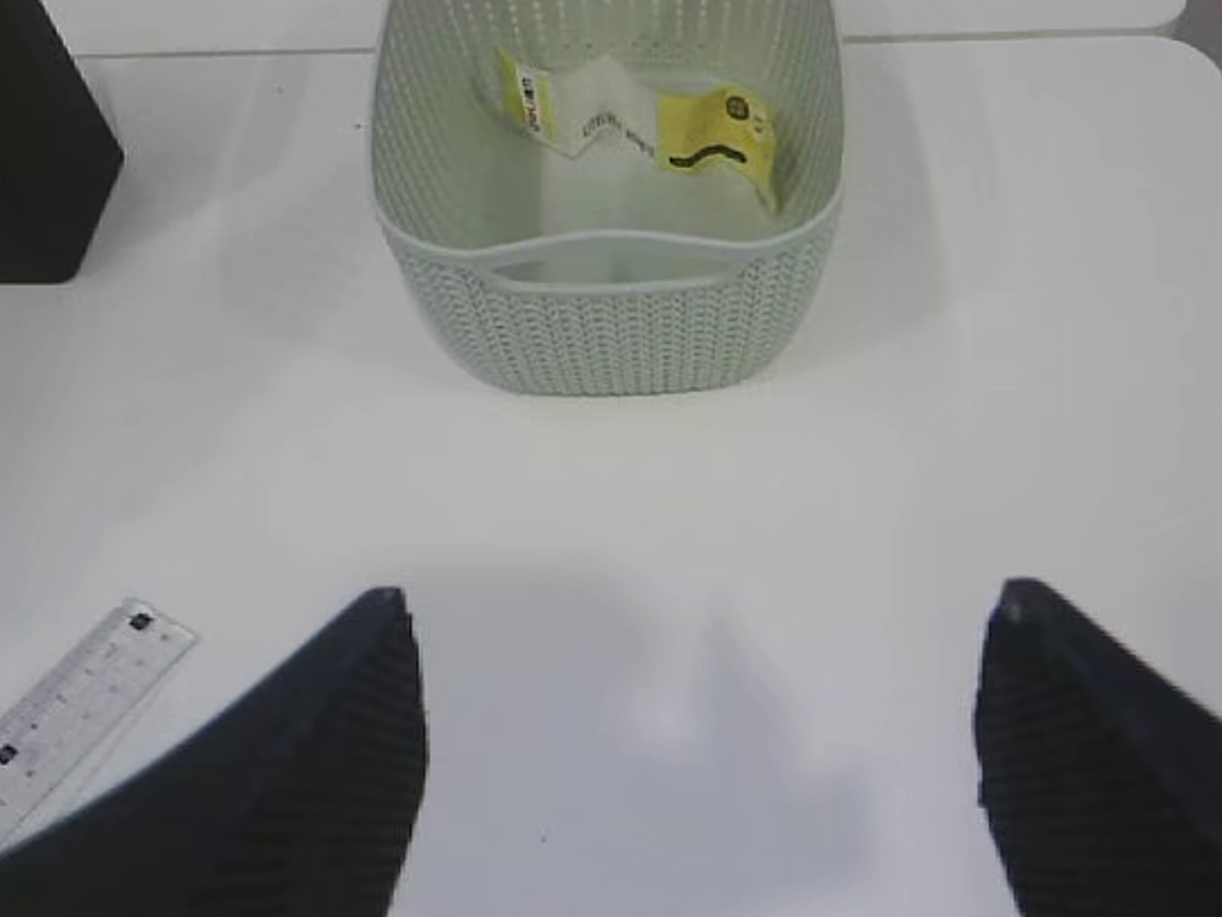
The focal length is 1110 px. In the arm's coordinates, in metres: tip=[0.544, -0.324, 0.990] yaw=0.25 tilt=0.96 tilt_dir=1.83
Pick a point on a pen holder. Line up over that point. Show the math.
Pen holder: at (35, 134)
Going straight down, the gripper lands at: (695, 876)
Offset right in the picture ≈ -0.237 m
Offset up in the picture ≈ 0.251 m
Picture right, in the arm's axes = (cos(yaw), sin(yaw)) = (cos(0.25), sin(0.25)) = (0.969, 0.247)
Picture up, in the arm's axes = (-sin(yaw), cos(yaw)) = (-0.247, 0.969)
Move = offset right × picture right + offset up × picture up = -0.237 × (0.969, 0.247) + 0.251 × (-0.247, 0.969) = (-0.292, 0.185) m
Target = tip + move = (0.544, -0.324) + (-0.292, 0.185) = (0.252, -0.139) m
Length of the move = √((-0.292)² + 0.185²) = 0.346 m
Lined up before the move (within 0.02 m)? 0.346 ≥ 0.02, so no
